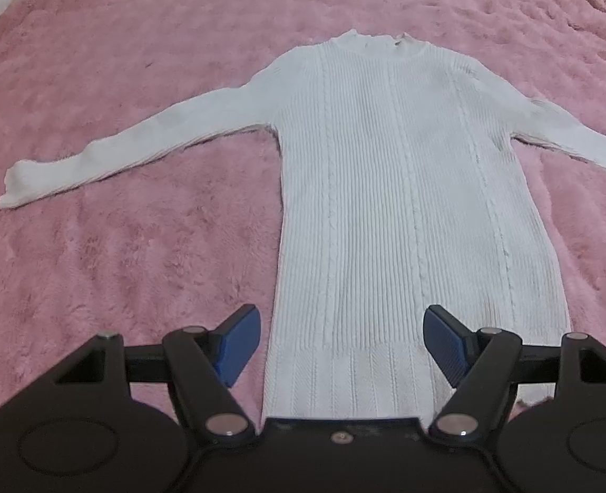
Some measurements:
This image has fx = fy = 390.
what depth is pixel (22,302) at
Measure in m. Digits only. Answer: 0.377
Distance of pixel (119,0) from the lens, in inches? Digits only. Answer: 31.9
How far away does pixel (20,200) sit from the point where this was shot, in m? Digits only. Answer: 0.455
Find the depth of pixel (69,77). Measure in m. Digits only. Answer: 0.623
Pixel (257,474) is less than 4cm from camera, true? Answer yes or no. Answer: no
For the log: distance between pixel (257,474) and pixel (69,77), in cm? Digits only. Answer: 81.1
